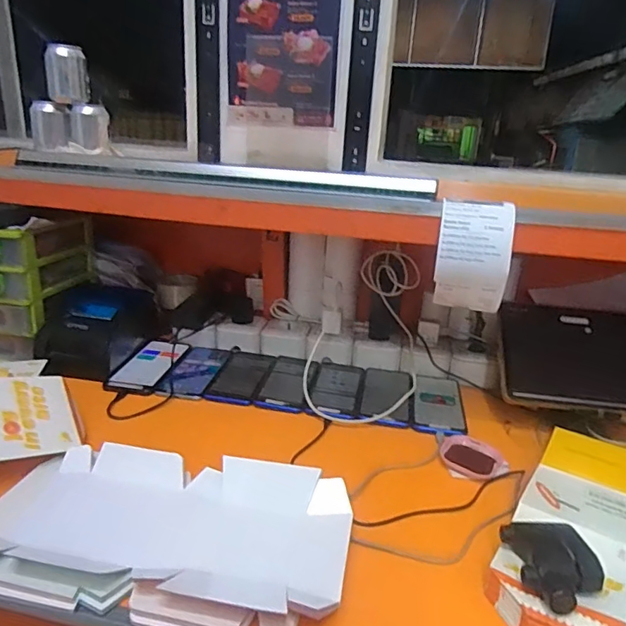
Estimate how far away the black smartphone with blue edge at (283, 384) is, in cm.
80.5
